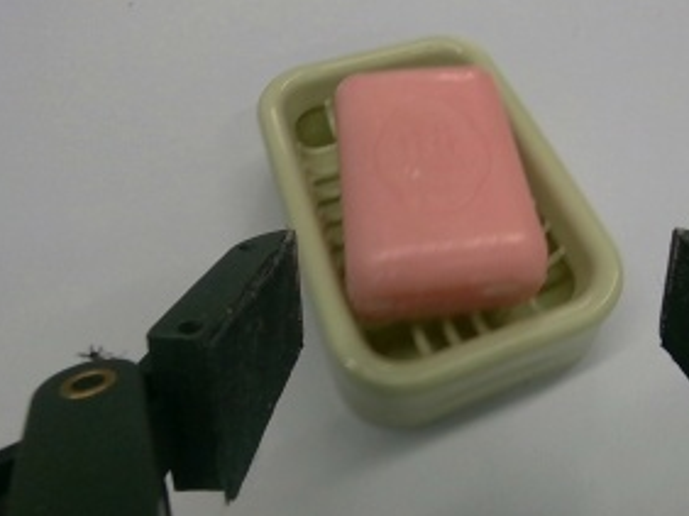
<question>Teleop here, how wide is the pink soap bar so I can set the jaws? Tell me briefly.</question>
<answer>Looks like 2.0 inches.</answer>
